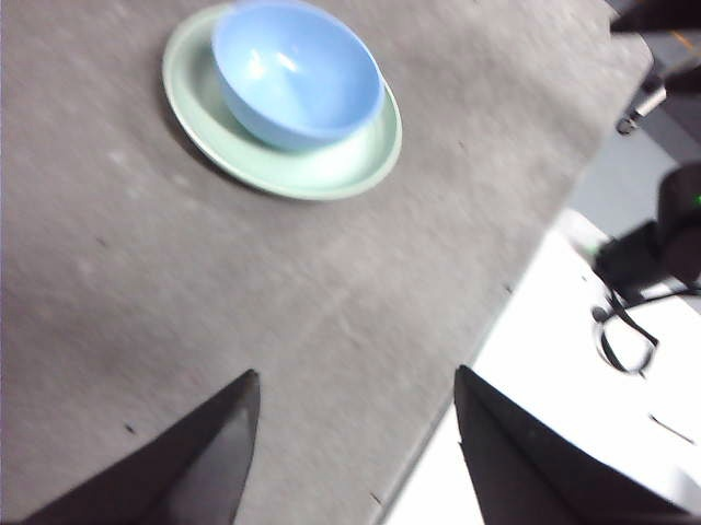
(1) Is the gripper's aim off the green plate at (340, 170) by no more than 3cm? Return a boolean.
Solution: true
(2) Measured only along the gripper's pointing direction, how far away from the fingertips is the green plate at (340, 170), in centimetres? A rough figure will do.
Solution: 33cm
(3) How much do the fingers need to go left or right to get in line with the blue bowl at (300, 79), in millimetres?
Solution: 53mm left
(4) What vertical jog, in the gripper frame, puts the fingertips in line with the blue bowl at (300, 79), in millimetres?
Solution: 69mm up
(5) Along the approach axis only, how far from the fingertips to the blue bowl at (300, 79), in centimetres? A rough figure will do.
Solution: 37cm
